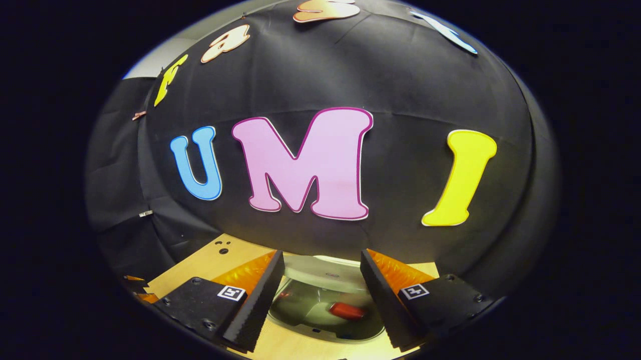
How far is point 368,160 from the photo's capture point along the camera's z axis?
0.320 metres

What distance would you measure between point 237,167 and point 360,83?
398mm

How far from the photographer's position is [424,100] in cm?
22.5

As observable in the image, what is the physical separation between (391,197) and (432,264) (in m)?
0.486

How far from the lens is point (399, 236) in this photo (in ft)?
1.308

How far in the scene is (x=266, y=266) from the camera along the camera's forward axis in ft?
0.350

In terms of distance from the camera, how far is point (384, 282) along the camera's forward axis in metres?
0.081

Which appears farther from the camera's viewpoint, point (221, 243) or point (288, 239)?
point (221, 243)

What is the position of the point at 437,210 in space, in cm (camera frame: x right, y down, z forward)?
(29.6, 7.3, 32.3)

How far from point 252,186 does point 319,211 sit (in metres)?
0.208

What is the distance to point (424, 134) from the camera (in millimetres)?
259

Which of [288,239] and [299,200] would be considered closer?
[299,200]

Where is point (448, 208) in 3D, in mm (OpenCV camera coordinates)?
(327, 68, 310)

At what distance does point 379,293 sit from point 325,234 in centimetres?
39.4

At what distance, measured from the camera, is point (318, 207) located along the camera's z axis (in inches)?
16.00

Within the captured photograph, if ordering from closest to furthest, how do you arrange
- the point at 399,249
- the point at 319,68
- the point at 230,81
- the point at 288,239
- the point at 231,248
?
the point at 319,68
the point at 230,81
the point at 399,249
the point at 288,239
the point at 231,248

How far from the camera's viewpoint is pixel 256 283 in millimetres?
80
